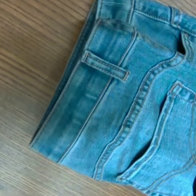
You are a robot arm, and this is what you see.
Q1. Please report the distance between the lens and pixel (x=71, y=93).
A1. 287 mm

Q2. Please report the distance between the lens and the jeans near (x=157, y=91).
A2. 292 mm

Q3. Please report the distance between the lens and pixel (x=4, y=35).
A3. 270 mm

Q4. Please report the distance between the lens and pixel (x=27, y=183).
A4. 314 mm

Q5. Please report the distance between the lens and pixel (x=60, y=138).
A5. 299 mm

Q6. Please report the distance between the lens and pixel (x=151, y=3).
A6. 271 mm

